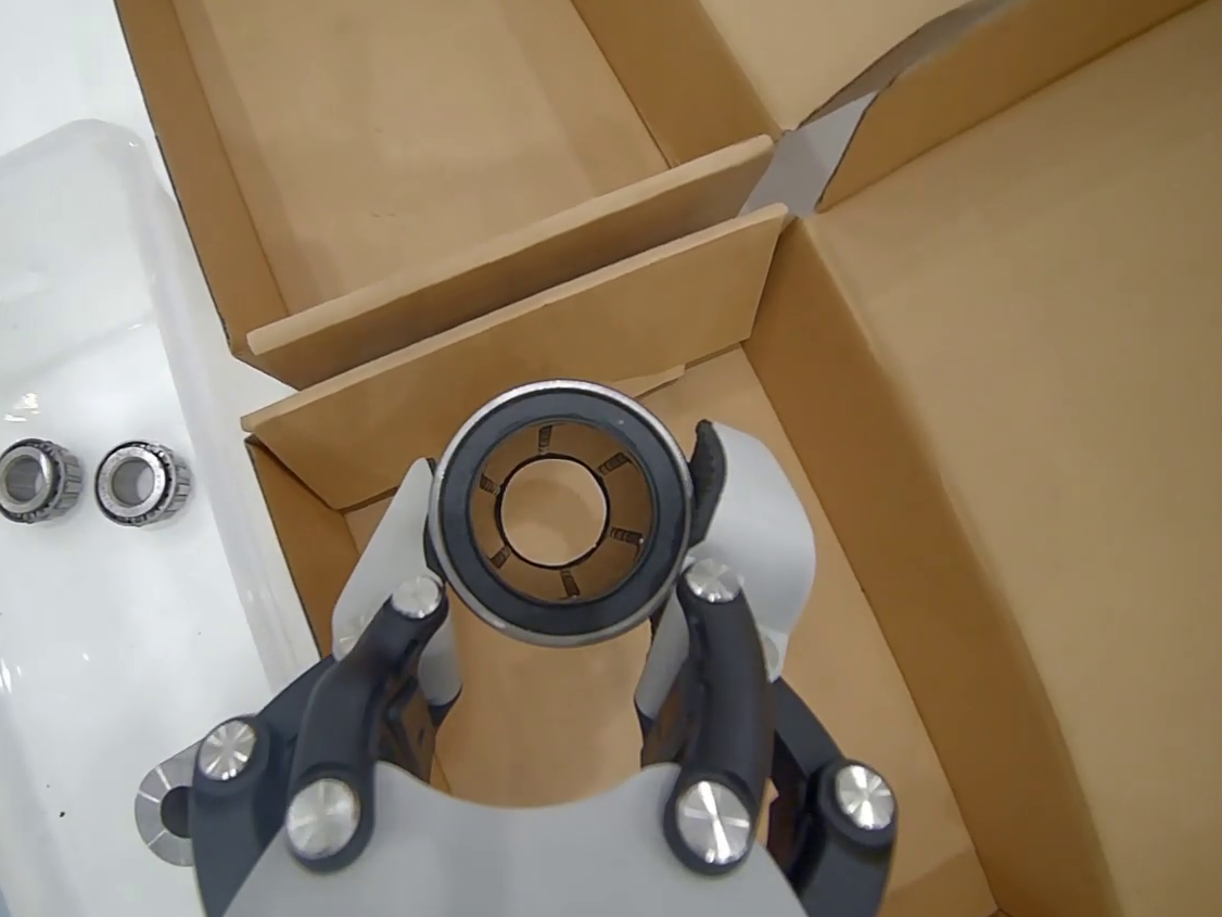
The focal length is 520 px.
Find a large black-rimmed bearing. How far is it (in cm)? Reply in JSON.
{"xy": [599, 594], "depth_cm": 10.3}
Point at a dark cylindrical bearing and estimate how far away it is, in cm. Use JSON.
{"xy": [35, 479], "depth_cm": 23.0}
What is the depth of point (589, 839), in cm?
5.6
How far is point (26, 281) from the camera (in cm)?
19.7
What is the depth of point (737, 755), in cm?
6.4
